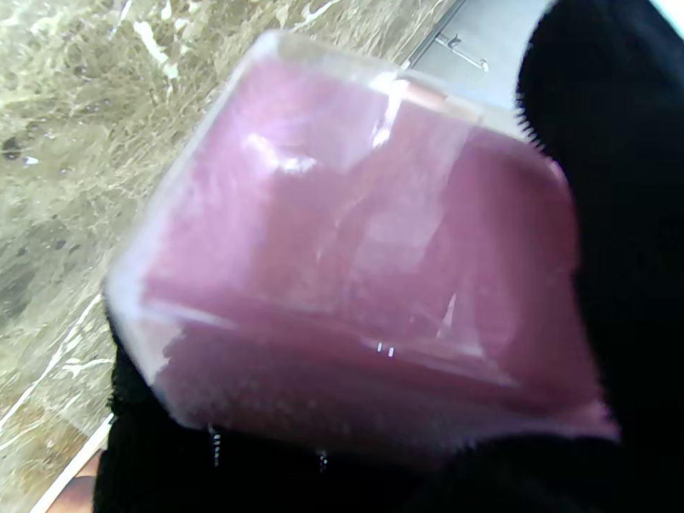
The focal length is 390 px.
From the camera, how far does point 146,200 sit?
25.7cm

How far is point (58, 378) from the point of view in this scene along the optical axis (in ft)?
0.98

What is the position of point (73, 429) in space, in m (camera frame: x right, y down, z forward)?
(-0.250, 0.162, 0.381)

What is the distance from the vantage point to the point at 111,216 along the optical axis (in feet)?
0.77

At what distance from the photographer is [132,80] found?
0.19m

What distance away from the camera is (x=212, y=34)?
0.21 meters

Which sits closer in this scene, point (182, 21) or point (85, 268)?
point (182, 21)

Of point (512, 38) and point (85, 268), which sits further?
point (512, 38)

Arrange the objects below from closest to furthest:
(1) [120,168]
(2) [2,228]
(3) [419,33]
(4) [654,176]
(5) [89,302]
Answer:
(4) [654,176] → (2) [2,228] → (1) [120,168] → (5) [89,302] → (3) [419,33]

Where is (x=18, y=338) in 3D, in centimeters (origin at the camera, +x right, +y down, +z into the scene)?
(-18.3, 4.7, 23.3)

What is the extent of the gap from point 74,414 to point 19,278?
0.22 m

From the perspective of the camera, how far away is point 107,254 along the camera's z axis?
0.26 meters

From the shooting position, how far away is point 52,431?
347 mm

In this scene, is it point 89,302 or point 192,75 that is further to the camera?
point 89,302

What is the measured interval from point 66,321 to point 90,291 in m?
0.02

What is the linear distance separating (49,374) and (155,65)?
22.8cm

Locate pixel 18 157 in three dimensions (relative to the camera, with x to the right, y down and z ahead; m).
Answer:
(-0.128, -0.039, 0.163)

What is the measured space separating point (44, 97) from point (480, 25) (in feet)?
2.85

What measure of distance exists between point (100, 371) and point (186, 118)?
247 millimetres

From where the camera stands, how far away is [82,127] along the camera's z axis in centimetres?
18.0

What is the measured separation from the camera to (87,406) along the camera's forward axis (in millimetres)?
377

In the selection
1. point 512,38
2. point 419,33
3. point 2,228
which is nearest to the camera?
point 2,228

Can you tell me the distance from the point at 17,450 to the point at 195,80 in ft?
1.02
